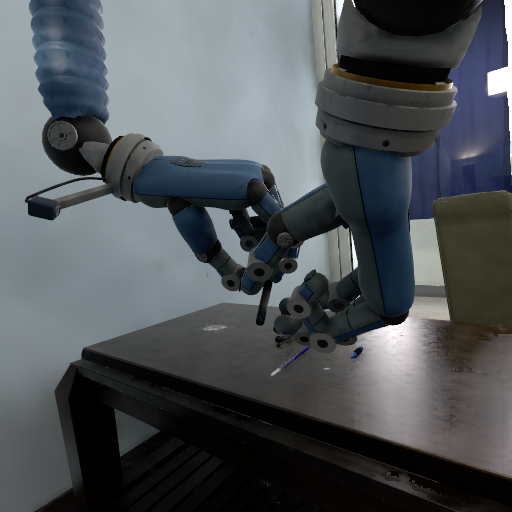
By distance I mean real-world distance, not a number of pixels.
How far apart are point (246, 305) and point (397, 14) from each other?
0.834 meters

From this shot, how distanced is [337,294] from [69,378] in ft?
1.856

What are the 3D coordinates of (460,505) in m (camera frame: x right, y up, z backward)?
(0.161, -0.196, -0.255)

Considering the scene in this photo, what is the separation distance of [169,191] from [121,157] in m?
0.072

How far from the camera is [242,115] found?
4.163 feet

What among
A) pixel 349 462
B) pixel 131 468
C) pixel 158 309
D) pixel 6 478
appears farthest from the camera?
pixel 158 309

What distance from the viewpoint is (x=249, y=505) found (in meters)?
0.641

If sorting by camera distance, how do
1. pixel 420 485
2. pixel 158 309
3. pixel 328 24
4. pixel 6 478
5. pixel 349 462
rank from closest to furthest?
pixel 420 485
pixel 349 462
pixel 6 478
pixel 158 309
pixel 328 24

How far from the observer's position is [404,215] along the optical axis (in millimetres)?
227

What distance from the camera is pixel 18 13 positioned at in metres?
0.681

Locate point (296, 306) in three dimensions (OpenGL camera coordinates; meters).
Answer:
(0.039, -0.048, -0.311)

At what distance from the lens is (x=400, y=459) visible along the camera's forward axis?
29.9cm

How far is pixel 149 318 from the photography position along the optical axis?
0.911 meters

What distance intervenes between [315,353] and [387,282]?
0.320 metres

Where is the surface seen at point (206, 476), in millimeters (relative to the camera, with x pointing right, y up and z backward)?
(-110, -490, -721)

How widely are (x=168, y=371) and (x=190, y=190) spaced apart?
30.4cm

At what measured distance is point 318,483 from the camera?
0.349 metres

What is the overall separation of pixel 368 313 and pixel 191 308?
81.5cm

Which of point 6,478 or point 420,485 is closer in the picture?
point 420,485

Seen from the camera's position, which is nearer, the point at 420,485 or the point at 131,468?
the point at 420,485

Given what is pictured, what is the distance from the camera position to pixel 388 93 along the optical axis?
182mm

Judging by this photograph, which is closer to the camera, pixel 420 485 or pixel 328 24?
pixel 420 485

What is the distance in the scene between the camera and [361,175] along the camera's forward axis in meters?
0.205
